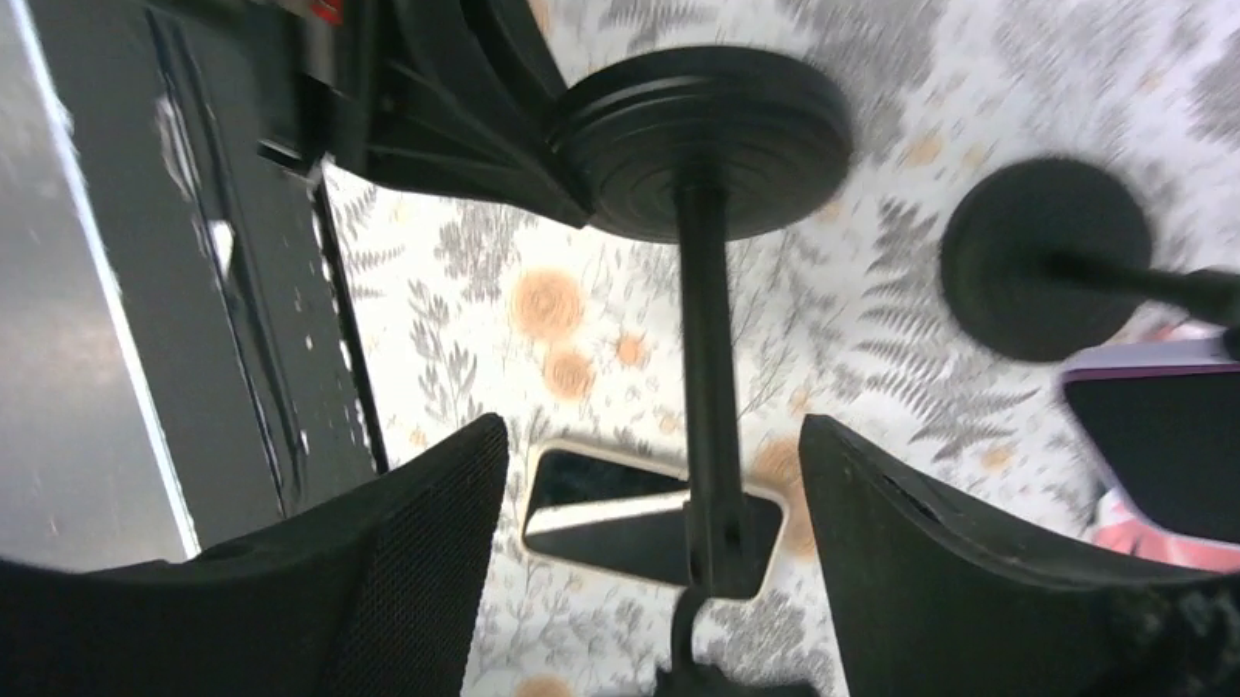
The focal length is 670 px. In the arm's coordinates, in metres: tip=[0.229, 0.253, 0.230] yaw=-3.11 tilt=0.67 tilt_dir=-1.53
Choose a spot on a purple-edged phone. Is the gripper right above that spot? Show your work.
Purple-edged phone: pixel (1192, 417)
Going straight down, the gripper lands at: (664, 296)
Error right in the image ≈ 0.154 m
Error up in the image ≈ -0.011 m
Image right, in the arm's axes = (cos(yaw), sin(yaw)) = (cos(-3.11), sin(-3.11)) = (-1.000, -0.032)
Image up, in the arm's axes = (-sin(yaw), cos(yaw)) = (0.032, -1.000)
Move = error right × image right + error up × image up = 0.154 × (-1.000, -0.032) + (-0.011) × (0.032, -1.000) = (-0.154, 0.006) m
New position = tip + move = (0.229, 0.253) + (-0.154, 0.006) = (0.075, 0.259) m
Distance to move = √((-0.154)² + 0.006²) = 0.154 m
Lined up (within 0.02 m)? 0.154 ≥ 0.02, so no
